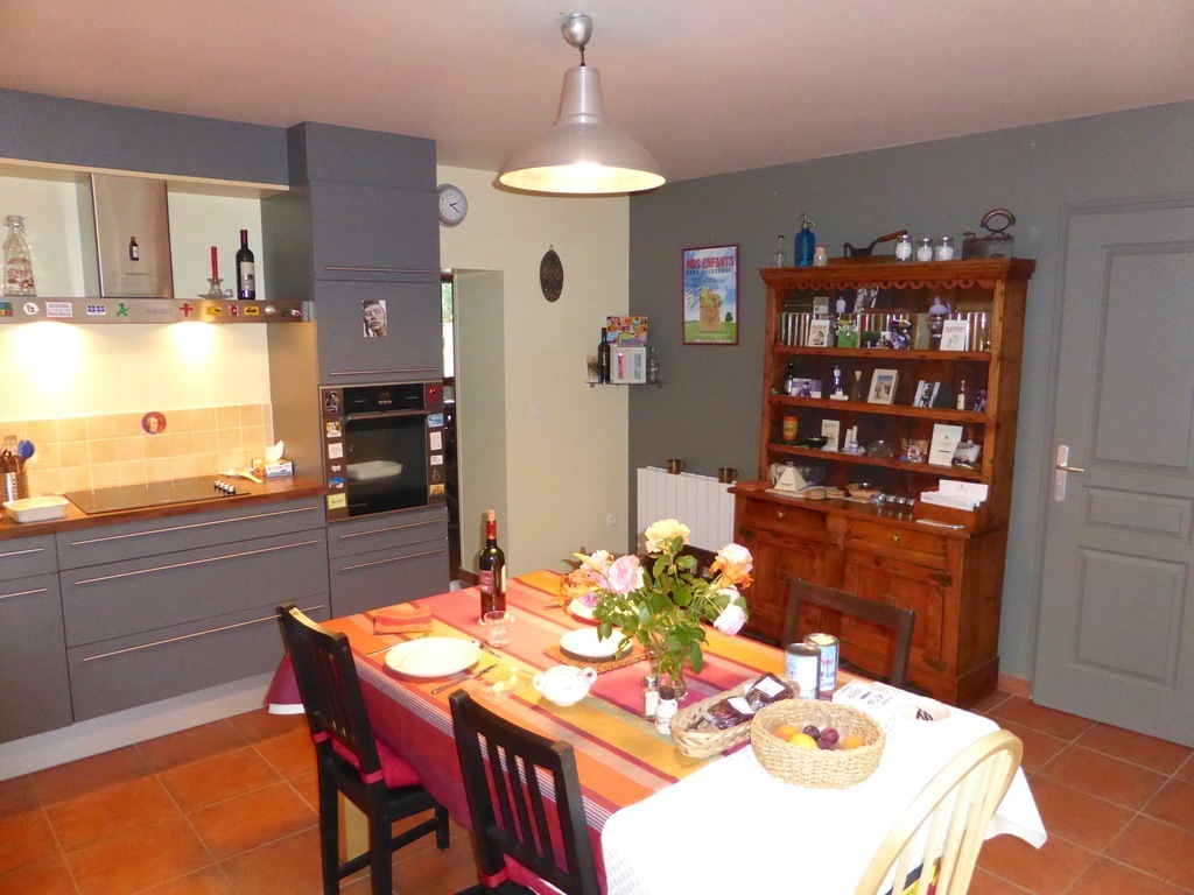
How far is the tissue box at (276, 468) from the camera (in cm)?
399.8
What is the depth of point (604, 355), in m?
5.233
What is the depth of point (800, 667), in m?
1.968
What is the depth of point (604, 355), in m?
5.233
